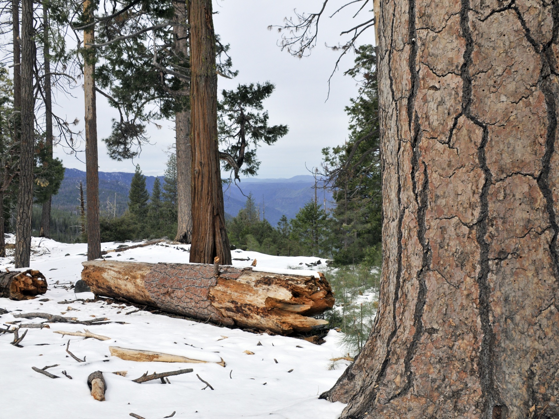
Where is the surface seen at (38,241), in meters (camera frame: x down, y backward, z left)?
(1.50, -16.61, 11.24)

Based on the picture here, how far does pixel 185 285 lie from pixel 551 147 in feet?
13.7

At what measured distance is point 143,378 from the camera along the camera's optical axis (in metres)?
2.10

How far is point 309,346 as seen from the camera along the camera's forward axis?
3.44 metres

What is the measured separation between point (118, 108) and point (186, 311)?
8970 millimetres

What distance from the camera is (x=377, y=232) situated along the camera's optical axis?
53.7ft

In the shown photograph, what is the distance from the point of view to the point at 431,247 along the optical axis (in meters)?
1.25

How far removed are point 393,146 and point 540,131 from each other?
1.57 ft

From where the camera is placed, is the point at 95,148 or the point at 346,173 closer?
the point at 346,173

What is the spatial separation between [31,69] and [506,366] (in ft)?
33.9

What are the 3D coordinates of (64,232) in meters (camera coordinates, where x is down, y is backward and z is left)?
(4.23, -64.63, 39.04)

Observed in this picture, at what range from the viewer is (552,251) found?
1098 mm

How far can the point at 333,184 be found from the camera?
7.36 m

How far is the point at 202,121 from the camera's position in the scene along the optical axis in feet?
20.1

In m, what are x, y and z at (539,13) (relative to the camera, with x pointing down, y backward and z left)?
(-0.63, -1.10, -0.83)

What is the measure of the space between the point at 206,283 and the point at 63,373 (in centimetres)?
228

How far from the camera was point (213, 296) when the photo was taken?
422 cm

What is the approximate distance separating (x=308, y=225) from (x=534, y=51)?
22721mm

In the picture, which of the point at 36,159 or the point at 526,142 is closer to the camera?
the point at 526,142

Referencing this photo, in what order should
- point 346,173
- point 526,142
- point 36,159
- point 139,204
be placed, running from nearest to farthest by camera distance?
point 526,142 < point 346,173 < point 36,159 < point 139,204

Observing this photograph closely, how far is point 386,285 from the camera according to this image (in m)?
1.45

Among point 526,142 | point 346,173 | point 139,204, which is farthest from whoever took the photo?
point 139,204

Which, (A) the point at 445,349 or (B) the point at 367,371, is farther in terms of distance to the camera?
(B) the point at 367,371
